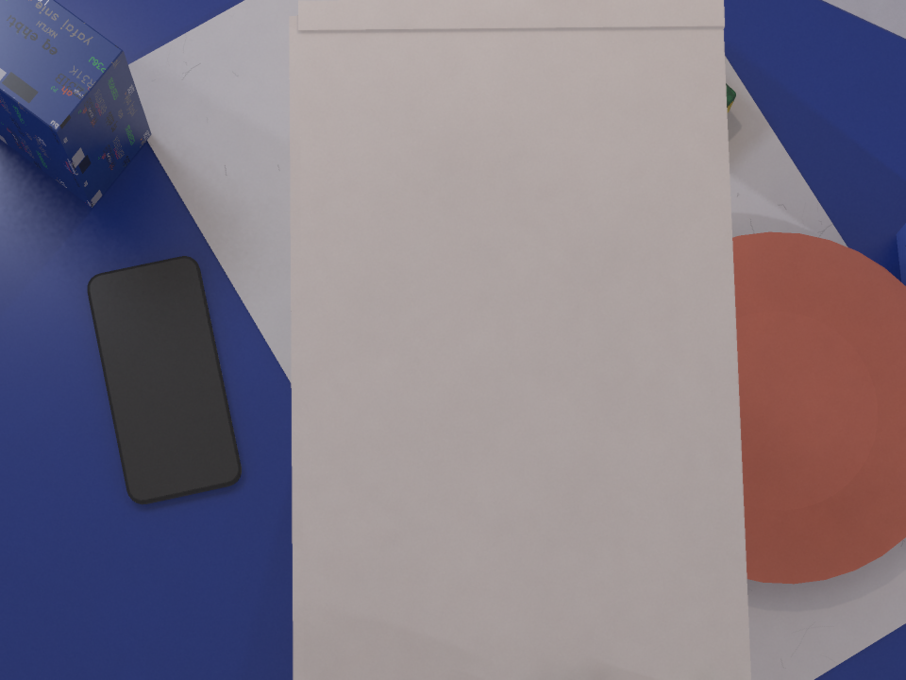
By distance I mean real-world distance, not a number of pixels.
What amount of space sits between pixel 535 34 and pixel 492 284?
0.100 meters

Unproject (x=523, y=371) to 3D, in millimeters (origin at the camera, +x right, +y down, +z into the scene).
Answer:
(26, 12, 921)

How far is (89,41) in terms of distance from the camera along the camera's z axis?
1384 millimetres

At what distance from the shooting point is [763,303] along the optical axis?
1532mm

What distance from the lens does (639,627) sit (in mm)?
903

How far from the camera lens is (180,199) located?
1.545 metres

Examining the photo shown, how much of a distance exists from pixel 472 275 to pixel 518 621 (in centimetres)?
13.2

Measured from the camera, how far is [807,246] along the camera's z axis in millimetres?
1527

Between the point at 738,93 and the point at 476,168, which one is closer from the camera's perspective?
the point at 476,168

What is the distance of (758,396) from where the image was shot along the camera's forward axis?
4.994 ft

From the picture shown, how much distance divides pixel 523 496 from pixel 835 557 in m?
0.619

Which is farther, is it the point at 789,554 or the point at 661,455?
the point at 789,554

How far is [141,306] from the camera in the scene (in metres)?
1.522

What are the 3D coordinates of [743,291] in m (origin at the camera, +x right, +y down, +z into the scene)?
(0.181, -0.030, 1.530)

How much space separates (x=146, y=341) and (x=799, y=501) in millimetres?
415

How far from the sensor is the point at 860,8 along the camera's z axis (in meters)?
2.215
